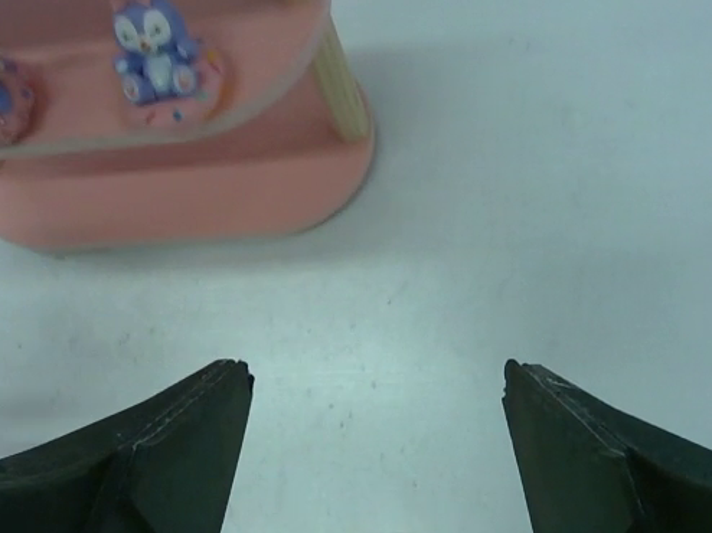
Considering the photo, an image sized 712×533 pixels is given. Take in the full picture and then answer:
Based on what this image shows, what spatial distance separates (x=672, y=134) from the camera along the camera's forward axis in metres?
0.457

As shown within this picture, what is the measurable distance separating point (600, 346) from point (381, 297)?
175mm

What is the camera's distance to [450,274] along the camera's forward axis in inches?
18.24

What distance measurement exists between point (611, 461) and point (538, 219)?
1.320 ft

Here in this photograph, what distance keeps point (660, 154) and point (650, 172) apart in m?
0.018

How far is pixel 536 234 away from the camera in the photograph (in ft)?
1.501

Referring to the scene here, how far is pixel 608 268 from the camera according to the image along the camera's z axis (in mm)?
439

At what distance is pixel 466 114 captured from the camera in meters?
0.500

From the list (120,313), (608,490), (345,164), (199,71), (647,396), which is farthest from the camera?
(120,313)

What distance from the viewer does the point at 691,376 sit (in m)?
0.405

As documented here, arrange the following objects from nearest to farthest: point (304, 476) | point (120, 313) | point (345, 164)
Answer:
point (304, 476) < point (345, 164) < point (120, 313)

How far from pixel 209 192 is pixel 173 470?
426 millimetres

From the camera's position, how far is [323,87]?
16.35 inches

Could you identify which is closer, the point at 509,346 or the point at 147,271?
the point at 509,346

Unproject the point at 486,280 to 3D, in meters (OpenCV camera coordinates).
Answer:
(0.106, 0.011, 0.456)

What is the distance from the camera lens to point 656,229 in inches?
17.29

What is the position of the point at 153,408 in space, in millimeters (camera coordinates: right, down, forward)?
(-38, 27, 108)

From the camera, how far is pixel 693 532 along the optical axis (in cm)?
6.3

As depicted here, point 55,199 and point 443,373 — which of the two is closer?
point 443,373

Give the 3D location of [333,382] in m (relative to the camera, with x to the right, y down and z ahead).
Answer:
(-0.018, 0.094, 0.459)

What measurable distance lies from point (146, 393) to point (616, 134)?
0.455 metres

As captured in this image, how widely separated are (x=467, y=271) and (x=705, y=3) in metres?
0.320

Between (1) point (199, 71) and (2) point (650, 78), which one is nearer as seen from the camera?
(1) point (199, 71)
